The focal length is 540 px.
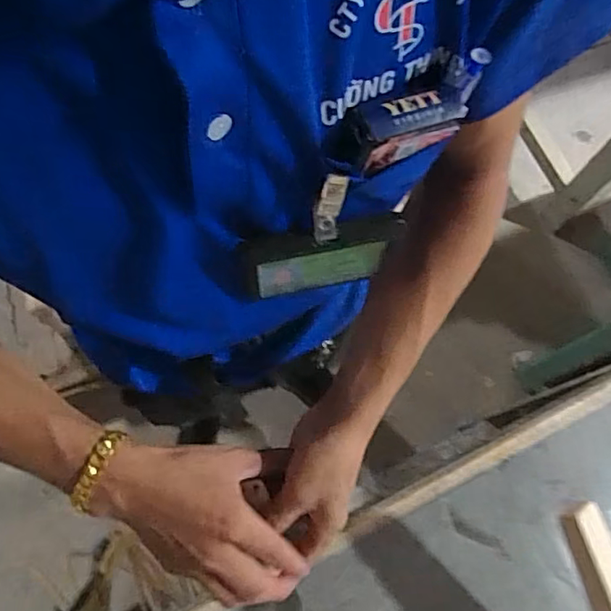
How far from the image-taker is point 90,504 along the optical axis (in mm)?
367

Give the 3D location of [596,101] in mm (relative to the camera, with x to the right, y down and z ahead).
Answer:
(927, -652, 1683)

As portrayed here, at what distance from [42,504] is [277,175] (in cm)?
119.0

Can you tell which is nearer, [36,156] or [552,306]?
[36,156]

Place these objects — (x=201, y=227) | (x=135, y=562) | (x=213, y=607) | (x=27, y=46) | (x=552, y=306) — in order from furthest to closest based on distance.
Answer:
(x=552, y=306) > (x=135, y=562) > (x=213, y=607) > (x=201, y=227) > (x=27, y=46)

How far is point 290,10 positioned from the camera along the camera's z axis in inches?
7.50

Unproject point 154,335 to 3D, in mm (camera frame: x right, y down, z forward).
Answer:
(-105, 20, 377)

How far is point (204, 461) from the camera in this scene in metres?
0.39

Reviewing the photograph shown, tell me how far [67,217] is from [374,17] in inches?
6.40

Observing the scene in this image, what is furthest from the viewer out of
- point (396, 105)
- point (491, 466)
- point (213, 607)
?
point (491, 466)

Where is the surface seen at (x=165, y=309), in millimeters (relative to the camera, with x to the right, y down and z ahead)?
(-90, 2, 347)

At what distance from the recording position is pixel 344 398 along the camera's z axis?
1.346 ft

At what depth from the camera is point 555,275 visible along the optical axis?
5.005 feet

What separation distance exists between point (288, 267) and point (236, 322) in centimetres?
8.0

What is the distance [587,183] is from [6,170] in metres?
1.46

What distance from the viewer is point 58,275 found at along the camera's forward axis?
0.964 feet

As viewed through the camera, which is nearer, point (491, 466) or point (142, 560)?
point (491, 466)

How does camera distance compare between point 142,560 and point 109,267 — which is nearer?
point 109,267

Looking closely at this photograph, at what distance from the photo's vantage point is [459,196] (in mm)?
387

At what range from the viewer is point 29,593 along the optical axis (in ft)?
3.74

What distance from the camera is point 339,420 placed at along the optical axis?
1.324 feet

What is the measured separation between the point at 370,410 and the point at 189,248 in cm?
19.4

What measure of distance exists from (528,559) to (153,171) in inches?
23.29
